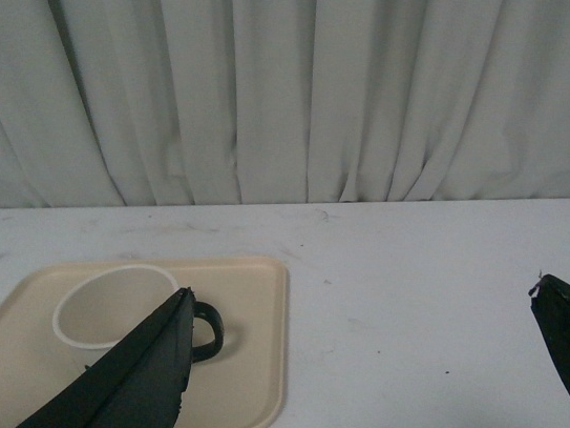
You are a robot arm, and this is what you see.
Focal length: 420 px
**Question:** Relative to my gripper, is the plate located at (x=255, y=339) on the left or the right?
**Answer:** left

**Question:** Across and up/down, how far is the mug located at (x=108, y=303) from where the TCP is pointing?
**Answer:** 19.7 cm left, then 20.6 cm down

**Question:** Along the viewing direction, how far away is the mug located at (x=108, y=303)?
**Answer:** approximately 38.2 cm

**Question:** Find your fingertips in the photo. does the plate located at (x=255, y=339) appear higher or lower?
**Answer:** lower

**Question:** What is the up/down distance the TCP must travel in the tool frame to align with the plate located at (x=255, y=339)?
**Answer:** 26.4 cm down

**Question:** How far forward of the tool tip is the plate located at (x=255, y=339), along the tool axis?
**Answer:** approximately 21.5 cm

